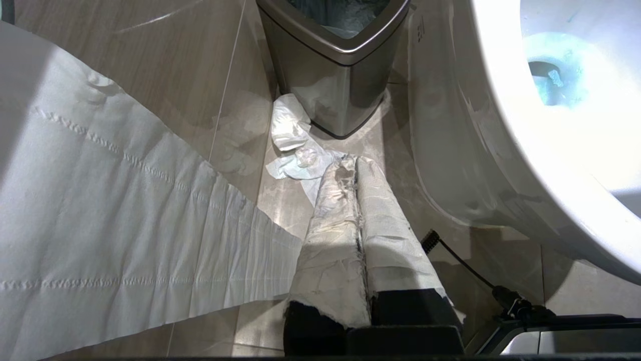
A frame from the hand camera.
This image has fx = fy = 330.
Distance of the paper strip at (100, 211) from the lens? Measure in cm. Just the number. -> 12.8
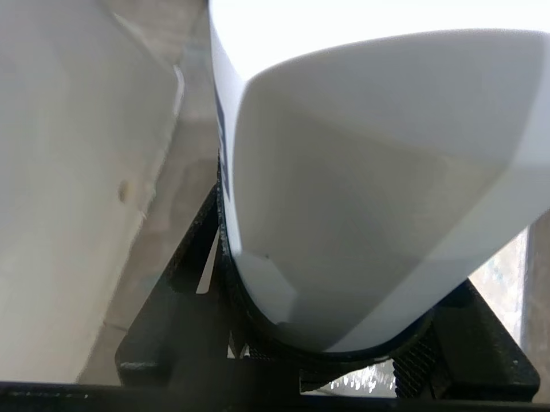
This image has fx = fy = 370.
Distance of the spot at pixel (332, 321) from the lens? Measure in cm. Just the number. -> 7.3
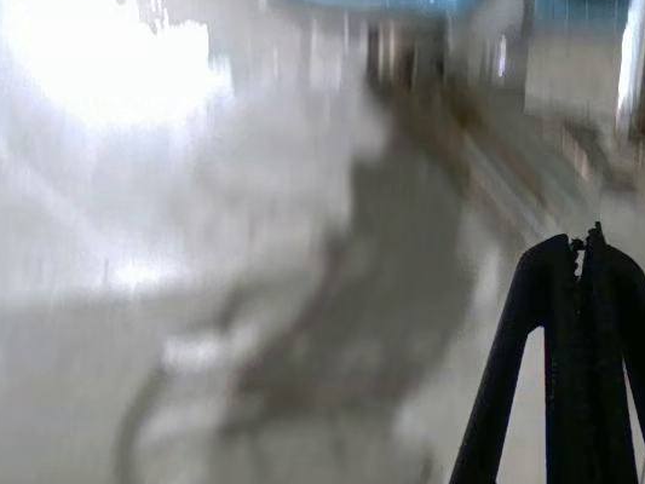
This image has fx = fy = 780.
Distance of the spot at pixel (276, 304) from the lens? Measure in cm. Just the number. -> 57.5
